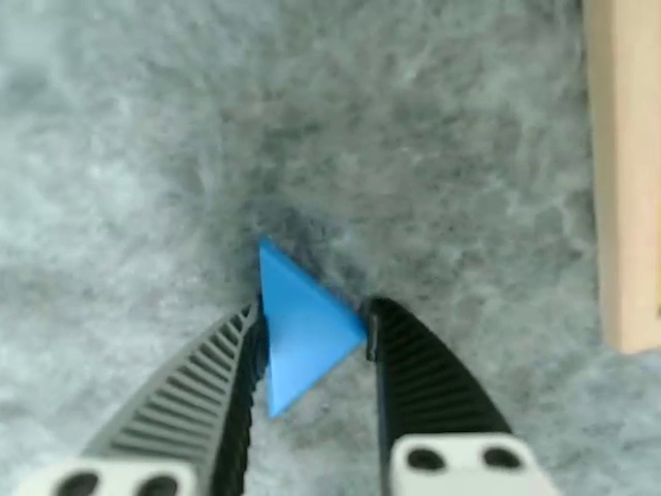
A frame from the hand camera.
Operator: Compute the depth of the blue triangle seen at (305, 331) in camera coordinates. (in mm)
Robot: It's about 121 millimeters away.
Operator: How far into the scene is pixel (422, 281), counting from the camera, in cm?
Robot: 12.2 centimeters.
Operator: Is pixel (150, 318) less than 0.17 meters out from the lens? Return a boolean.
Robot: true
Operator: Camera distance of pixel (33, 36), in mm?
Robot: The camera is 93 millimeters from pixel (33, 36).
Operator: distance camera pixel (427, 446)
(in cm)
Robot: Approximately 7.5 centimeters.
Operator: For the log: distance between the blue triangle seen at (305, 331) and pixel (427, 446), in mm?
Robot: Around 51 millimeters.
